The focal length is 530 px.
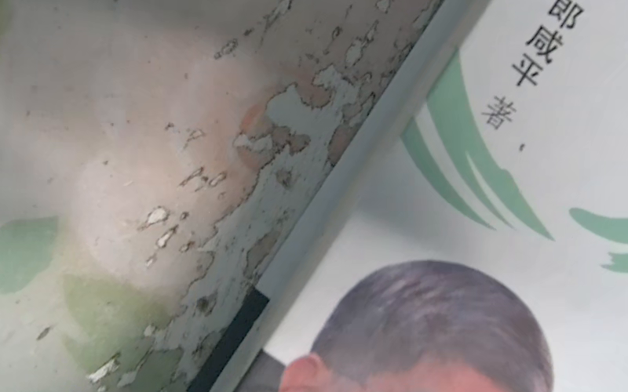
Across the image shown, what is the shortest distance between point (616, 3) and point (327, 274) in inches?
3.54

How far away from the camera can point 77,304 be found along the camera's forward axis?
0.143 m

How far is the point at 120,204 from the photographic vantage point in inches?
5.47

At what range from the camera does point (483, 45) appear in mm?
118

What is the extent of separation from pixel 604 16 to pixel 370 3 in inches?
2.36

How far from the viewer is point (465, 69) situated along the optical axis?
11.8 centimetres

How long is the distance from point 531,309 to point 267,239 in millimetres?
73

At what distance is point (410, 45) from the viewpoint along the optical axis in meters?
0.155

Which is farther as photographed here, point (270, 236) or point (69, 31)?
point (270, 236)

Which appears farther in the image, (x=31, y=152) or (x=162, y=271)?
(x=162, y=271)

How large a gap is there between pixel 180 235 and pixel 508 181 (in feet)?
0.285

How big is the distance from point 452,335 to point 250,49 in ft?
0.277

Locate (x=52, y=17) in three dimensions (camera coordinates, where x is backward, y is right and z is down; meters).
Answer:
(-0.120, -0.061, -0.039)

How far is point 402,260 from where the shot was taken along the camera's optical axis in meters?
0.124

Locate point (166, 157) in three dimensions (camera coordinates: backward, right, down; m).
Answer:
(-0.139, -0.039, -0.010)

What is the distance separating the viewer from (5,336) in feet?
0.455

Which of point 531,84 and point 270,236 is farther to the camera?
point 270,236

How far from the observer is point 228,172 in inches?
5.78

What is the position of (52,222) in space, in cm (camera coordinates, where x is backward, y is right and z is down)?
(-13.4, -6.5, 0.6)

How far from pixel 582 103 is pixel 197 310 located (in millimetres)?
115

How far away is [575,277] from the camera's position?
129 millimetres
